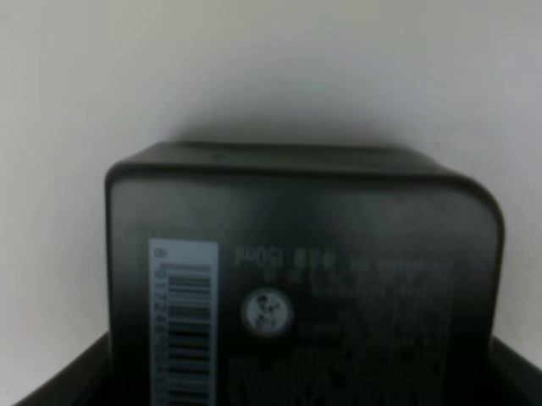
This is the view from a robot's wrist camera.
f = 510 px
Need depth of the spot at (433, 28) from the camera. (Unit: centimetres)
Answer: 10.3 centimetres.
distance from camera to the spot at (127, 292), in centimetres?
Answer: 8.2 centimetres.
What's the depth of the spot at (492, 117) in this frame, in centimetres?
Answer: 10.7 centimetres.
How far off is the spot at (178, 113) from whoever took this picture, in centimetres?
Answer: 10.7 centimetres.
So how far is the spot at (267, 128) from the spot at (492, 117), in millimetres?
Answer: 47 millimetres.
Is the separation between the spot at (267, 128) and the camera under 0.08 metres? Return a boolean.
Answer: False
